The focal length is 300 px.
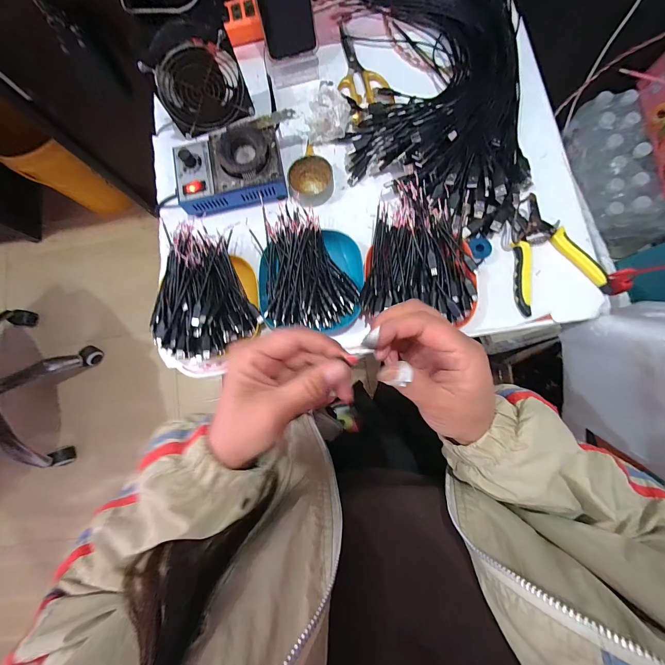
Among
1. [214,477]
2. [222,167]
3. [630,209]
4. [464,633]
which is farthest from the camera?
[630,209]

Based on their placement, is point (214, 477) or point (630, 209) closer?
point (214, 477)

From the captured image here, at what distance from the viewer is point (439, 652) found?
15.8 cm

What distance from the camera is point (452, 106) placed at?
41.3 centimetres

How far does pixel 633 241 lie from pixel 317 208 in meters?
0.873

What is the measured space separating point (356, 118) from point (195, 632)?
585 mm

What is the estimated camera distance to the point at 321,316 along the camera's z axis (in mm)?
377

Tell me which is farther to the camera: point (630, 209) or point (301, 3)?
point (630, 209)

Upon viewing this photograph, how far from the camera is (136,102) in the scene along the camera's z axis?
57.6cm

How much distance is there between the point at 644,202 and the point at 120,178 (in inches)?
50.83

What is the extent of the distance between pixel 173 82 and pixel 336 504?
53.9cm

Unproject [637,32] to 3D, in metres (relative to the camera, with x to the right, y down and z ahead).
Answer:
(0.576, -0.566, 0.568)

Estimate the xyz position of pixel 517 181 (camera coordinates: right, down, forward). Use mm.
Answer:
(254, -207, 413)

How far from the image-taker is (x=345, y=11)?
0.486m

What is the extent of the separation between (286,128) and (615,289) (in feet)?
1.971

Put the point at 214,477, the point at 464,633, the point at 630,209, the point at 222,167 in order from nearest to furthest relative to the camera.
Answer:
the point at 464,633
the point at 214,477
the point at 222,167
the point at 630,209

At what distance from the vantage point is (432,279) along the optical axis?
0.361 meters

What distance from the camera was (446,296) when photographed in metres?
0.359

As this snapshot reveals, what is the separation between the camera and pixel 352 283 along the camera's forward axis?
0.398m

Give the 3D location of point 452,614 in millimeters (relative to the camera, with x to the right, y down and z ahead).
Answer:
(68, 161, 172)

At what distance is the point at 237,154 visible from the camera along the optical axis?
413 mm

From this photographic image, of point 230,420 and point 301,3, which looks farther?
point 301,3

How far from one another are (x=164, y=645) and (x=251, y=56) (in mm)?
705
